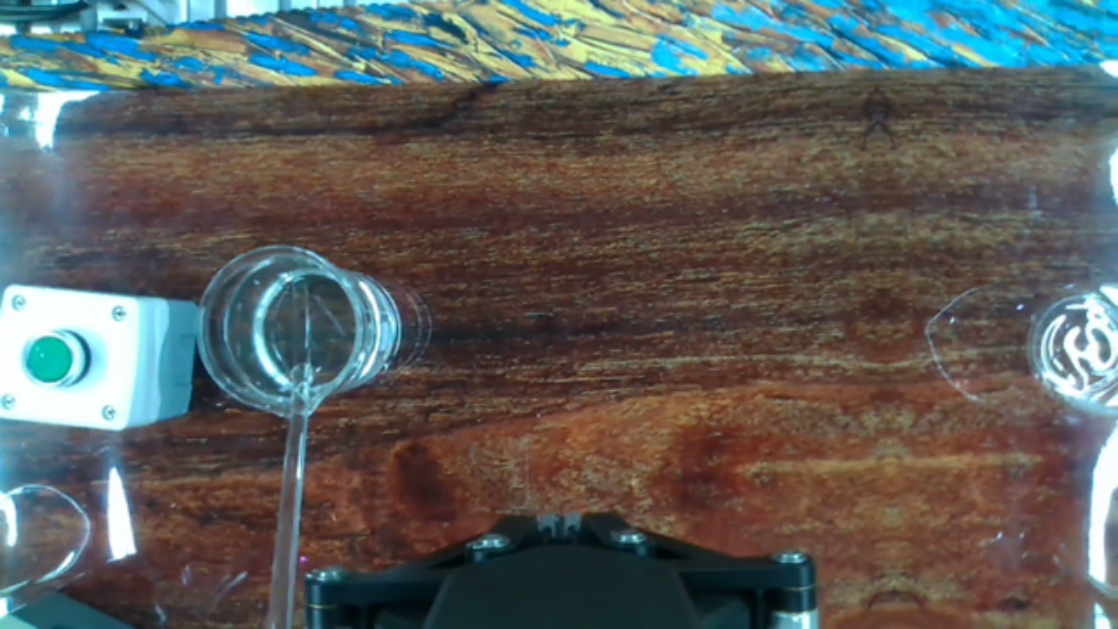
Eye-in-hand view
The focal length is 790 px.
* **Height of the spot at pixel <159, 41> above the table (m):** 0.02
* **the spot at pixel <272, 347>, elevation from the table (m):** 0.03
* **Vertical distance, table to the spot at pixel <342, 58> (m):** 0.00
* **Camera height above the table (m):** 0.49
